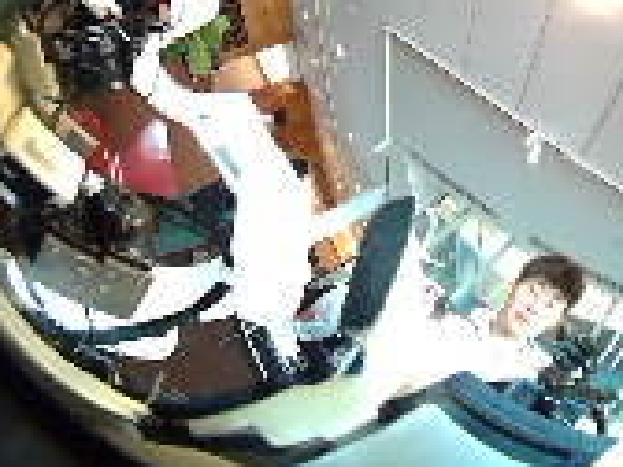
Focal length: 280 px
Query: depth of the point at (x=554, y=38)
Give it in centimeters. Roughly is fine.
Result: That's 97 cm.
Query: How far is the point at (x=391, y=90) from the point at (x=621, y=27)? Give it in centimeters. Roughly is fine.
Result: Around 280 cm.
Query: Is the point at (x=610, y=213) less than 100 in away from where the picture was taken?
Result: yes
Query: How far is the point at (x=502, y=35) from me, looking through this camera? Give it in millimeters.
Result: The point at (x=502, y=35) sits about 1270 mm away.
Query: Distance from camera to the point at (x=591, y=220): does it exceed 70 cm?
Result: yes
